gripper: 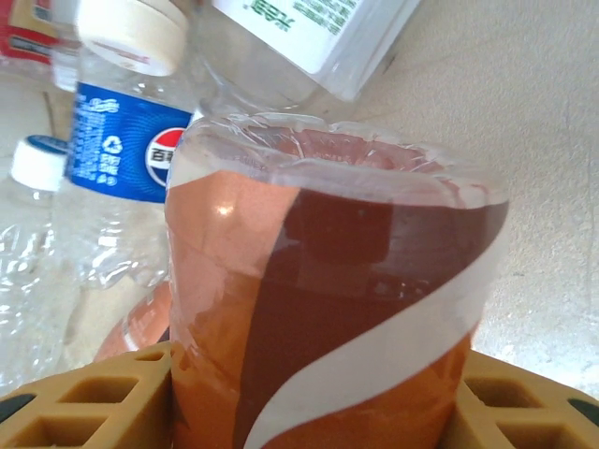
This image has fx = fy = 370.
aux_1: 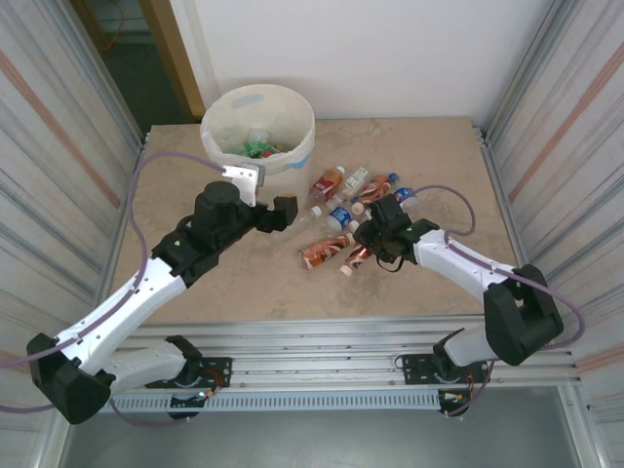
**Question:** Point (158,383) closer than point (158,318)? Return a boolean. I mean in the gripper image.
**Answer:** True

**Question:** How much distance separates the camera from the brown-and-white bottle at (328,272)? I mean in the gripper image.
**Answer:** That's 0.048 m.

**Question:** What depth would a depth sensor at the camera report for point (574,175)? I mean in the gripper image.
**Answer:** About 0.125 m from the camera.

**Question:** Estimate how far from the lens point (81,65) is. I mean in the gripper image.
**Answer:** About 0.145 m.

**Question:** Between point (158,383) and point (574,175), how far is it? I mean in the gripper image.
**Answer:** Straight line: 0.141 m.

